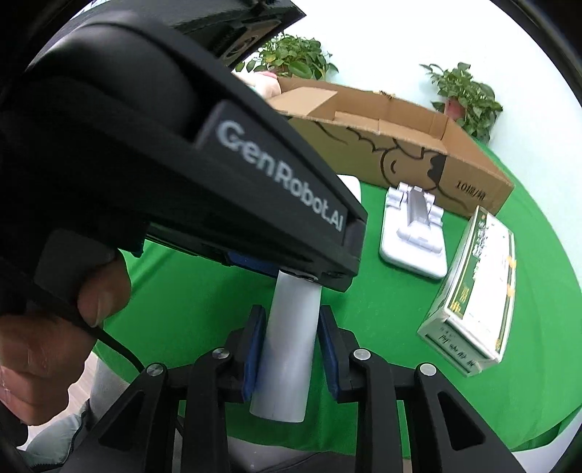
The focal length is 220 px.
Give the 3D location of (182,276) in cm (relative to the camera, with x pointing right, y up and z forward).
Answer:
(-8.5, -1.8, 16.0)

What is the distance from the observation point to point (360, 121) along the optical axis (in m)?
0.446

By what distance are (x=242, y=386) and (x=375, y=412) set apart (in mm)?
44

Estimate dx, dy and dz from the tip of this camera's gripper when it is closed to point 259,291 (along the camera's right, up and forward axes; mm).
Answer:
(-24, 10, 26)

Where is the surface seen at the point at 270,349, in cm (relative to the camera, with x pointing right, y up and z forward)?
(-1.0, -4.3, 9.3)

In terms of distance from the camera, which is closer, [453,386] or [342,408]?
[453,386]

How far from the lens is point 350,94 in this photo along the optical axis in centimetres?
45.3

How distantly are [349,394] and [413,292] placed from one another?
0.392 ft

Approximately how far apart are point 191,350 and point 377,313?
5.00 inches

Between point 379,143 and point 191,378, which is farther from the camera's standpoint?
point 379,143

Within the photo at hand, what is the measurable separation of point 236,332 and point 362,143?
0.206 meters

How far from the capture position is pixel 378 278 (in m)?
0.164

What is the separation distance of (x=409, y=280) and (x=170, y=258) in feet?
0.648

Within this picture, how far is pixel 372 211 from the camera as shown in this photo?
0.211 metres

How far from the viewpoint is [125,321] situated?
13.1cm

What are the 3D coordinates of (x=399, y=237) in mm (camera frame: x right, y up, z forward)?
(88, 13, 170)

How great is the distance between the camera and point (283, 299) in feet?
0.337

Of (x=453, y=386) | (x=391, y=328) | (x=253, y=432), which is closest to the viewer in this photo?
(x=453, y=386)

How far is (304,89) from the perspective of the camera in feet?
1.243

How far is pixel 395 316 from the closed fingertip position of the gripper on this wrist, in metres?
0.075

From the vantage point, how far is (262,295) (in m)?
0.153

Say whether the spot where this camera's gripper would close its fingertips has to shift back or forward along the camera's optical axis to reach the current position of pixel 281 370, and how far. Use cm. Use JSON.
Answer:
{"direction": "back", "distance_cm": 4.2}

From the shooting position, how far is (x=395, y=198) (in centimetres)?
19.1

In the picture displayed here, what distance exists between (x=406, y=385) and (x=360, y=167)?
0.215 metres

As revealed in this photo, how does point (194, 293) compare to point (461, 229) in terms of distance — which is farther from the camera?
point (461, 229)

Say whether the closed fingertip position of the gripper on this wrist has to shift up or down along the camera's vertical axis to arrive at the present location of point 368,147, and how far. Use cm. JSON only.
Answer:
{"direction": "up", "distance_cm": 14.4}

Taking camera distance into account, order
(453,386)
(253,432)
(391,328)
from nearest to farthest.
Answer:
(453,386)
(253,432)
(391,328)
